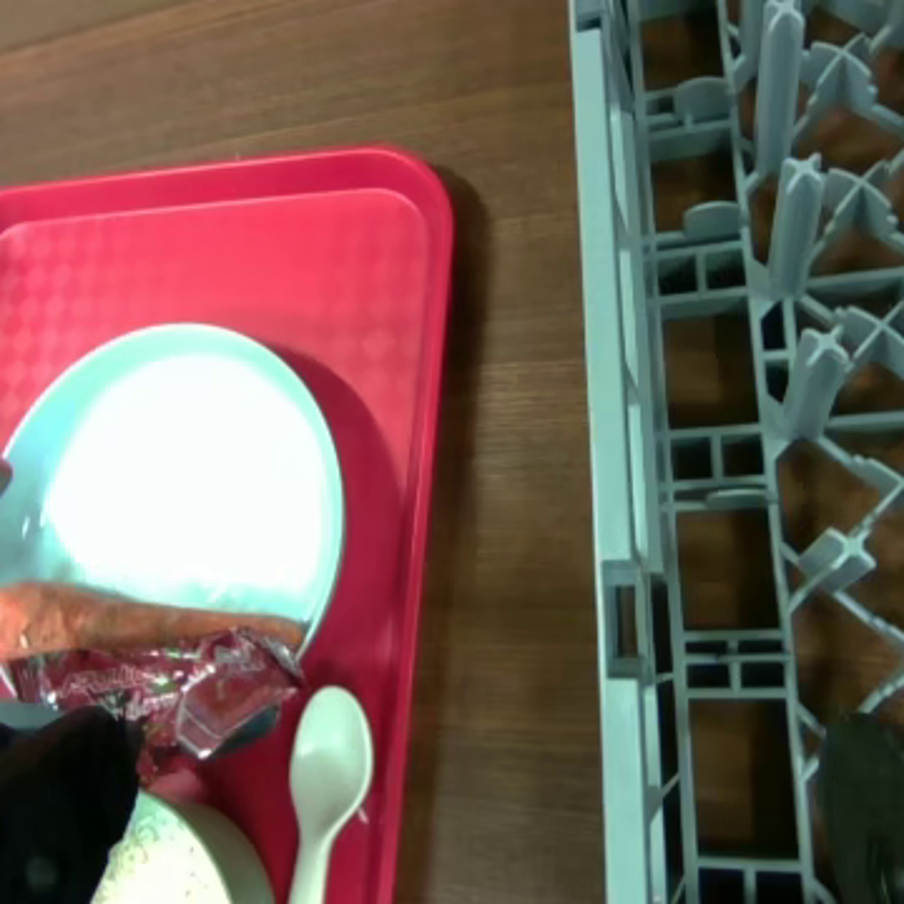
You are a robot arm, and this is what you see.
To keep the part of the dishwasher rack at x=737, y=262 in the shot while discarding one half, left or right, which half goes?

left

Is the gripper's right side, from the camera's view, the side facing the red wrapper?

no

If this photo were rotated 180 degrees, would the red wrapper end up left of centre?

no

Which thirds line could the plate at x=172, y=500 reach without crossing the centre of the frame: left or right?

left

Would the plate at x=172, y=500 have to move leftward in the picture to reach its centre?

no

